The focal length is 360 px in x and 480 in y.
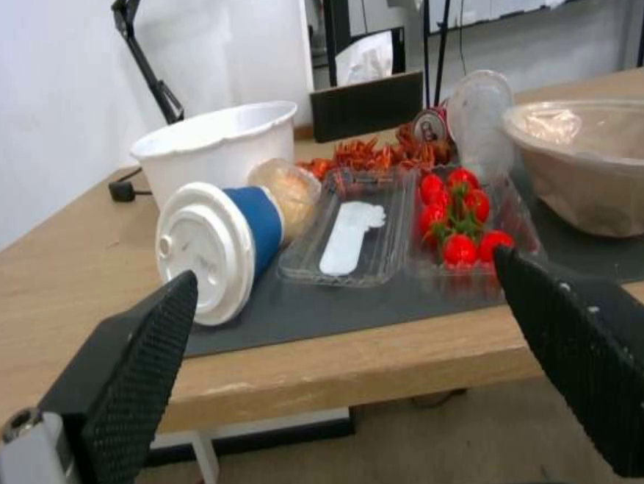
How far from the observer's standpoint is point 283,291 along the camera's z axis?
12.29 inches

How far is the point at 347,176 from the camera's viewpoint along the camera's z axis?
446 millimetres

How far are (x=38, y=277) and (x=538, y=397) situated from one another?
4.196ft

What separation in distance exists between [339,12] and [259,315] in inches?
30.19

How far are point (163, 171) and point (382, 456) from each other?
0.904m

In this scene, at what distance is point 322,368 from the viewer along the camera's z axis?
0.238 metres

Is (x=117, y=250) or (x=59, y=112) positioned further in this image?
(x=59, y=112)

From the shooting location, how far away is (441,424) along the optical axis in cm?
109.3

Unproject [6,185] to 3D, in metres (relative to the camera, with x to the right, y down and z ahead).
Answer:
(-0.762, -0.102, 0.834)

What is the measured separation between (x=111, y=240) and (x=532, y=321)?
1.681ft

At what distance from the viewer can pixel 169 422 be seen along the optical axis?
0.238 m

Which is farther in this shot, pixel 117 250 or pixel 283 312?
pixel 117 250

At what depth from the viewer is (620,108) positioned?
0.356 metres

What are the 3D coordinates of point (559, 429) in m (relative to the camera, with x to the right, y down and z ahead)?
(0.680, 0.401, 1.028)

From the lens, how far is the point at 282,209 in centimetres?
36.4

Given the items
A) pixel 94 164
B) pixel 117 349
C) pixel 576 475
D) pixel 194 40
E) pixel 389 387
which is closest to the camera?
pixel 117 349

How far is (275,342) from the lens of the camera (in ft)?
0.862

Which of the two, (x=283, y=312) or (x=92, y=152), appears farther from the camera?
(x=92, y=152)

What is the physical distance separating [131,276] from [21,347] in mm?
106

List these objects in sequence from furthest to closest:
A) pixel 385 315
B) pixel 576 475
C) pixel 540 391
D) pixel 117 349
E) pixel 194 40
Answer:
pixel 540 391, pixel 576 475, pixel 194 40, pixel 385 315, pixel 117 349

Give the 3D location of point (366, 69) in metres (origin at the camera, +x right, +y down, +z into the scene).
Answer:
(0.091, -0.261, 0.725)

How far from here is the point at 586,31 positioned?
8.156 feet

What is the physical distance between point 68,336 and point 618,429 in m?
0.374
